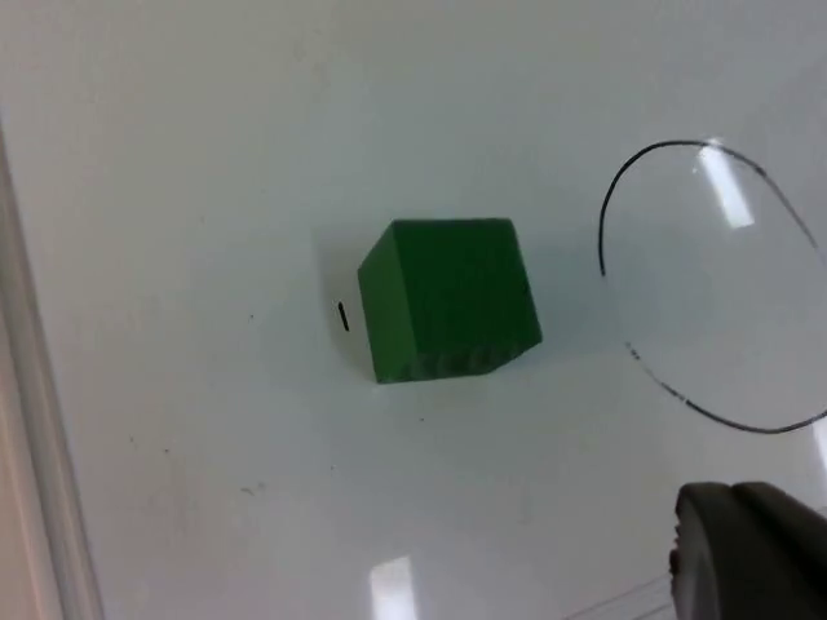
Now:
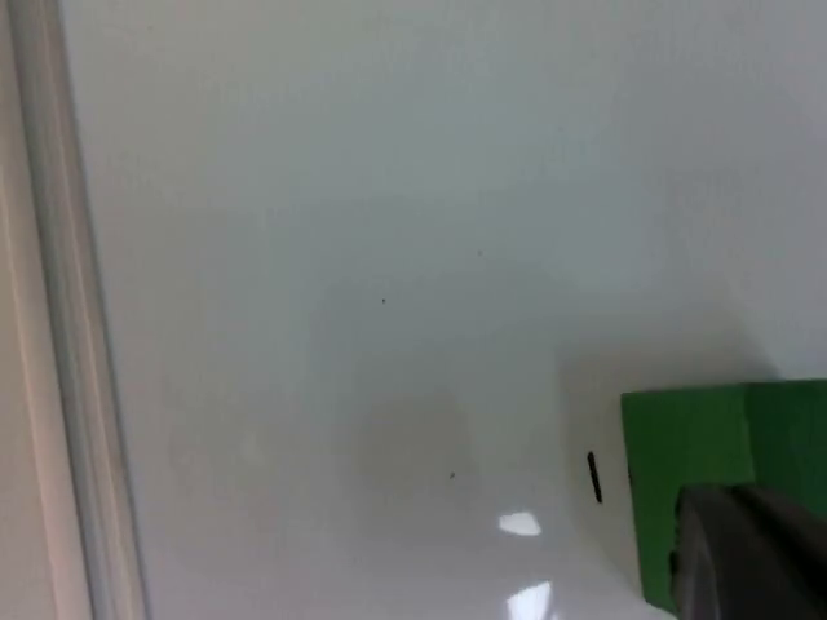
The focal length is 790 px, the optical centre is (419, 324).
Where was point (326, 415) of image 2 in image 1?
[166, 281]
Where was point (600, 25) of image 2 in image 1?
[330, 63]
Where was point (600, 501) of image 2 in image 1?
[347, 330]
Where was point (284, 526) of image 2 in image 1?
[143, 344]
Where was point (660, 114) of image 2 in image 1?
[372, 112]
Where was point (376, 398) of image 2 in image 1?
[199, 271]
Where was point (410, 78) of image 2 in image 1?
[210, 91]
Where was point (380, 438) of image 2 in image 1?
[203, 294]
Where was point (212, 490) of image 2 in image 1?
[94, 323]
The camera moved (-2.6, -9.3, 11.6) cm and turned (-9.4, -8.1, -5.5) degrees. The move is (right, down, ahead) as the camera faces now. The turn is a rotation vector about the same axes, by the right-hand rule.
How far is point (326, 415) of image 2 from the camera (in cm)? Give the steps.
Match in image 1: (166, 281)
Lens distortion: small
Corrected for the turn = (166, 281) rotated by (9.4, 8.1, 5.5) degrees = (291, 134)
Shift in y = 134 - 415 = -281 px
Pixels from centre = 134 - 324 = -190 px
Depth = (focal length * move down - pixels from centre * move ahead) / shift = (790 * (-9.3) - (-190) * 11.6) / (-281) = (-7347 - (-2204)) / (-281) = -5143 / (-281) = 18.3 cm
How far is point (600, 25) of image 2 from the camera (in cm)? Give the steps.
Match in image 1: (330, 63)
Lens distortion: small
Corrected for the turn = (330, 63) rotated by (9.4, 8.1, 5.5) degrees = (473, -92)
Shift in x = 473 - 600 = -127 px
Pixels from centre = 473 - 419 = 54 px
Depth = (focal length * move right - pixels from centre * move ahead) / shift = (790 * (-2.6) - 54 * 11.6) / (-127) = (-2054 - 626.4) / (-127) = -2680.4 / (-127) = 21.1 cm
